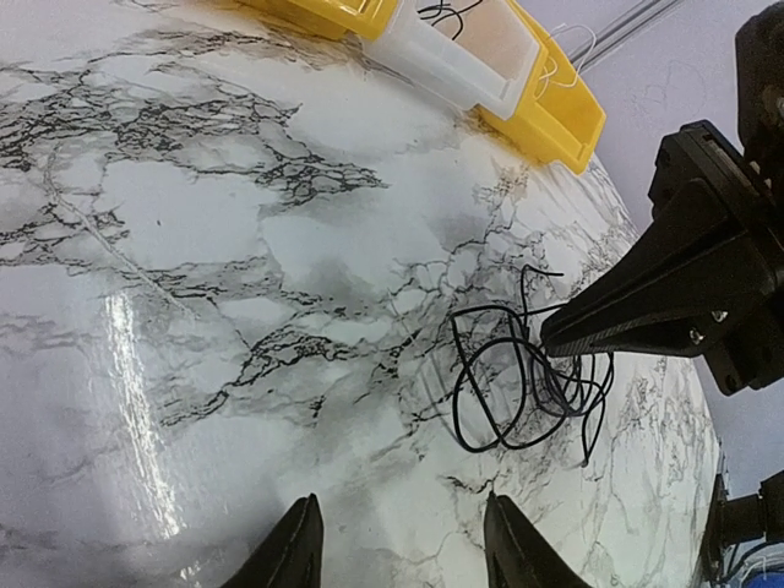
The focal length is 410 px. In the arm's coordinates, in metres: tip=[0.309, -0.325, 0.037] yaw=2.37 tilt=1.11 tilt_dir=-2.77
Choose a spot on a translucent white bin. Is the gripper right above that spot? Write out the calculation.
Translucent white bin: pixel (483, 67)
Going straight down, the gripper lands at: (341, 516)
Gap right in the image ≈ 0.062 m
Gap up in the image ≈ 0.261 m
Image right, in the arm's axes = (cos(yaw), sin(yaw)) = (cos(2.37), sin(2.37)) = (-0.717, 0.697)
Image up, in the arm's axes = (-sin(yaw), cos(yaw)) = (-0.697, -0.717)
Move = gap right · image right + gap up · image up = 0.062 · (-0.717, 0.697) + 0.261 · (-0.697, -0.717) = (-0.226, -0.144) m
New position = tip + move = (0.309, -0.325) + (-0.226, -0.144) = (0.083, -0.469) m
Distance to move = √((-0.226)² + (-0.144)²) = 0.268 m
Lined up (within 0.02 m)? 0.268 ≥ 0.02, so no
